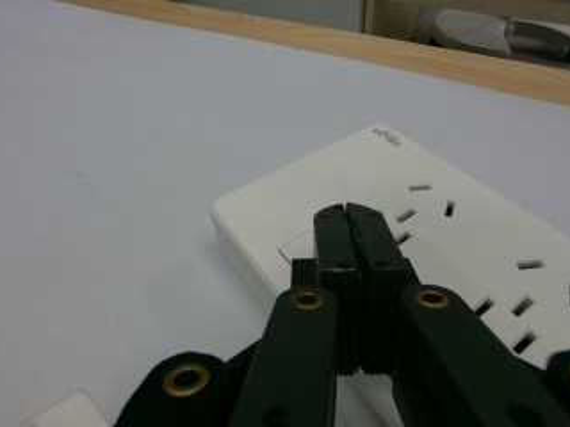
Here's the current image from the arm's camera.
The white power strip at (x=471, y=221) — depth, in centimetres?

12.5 cm

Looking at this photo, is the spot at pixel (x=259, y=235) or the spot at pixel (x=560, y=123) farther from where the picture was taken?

the spot at pixel (x=560, y=123)

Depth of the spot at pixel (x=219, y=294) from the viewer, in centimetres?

14.2 cm

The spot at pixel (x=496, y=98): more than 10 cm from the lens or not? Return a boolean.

true

